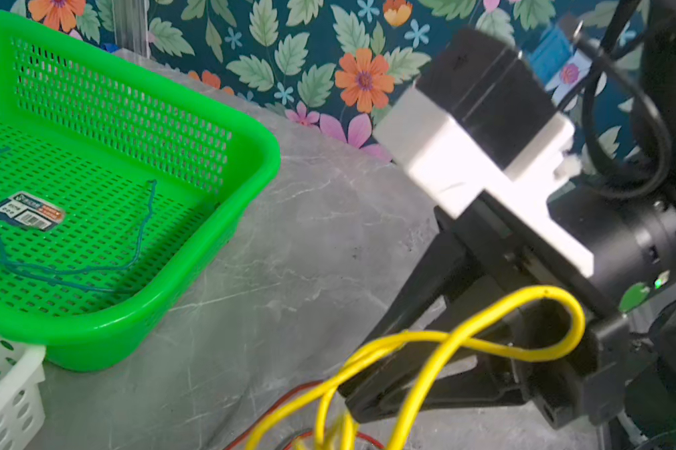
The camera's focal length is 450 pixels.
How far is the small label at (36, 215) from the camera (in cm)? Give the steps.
Physical size: about 5.6 cm
Opposite edges: (2, 200), (57, 225)
Size in pixels = sqrt((57 - 2)^2 + (225 - 200)^2) = 60 px
Depth = focal length * physical size / size in pixels = 450 * 5.6 / 60 = 42.0 cm
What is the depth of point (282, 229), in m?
0.495
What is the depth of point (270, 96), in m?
0.721
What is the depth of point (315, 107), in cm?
71.2
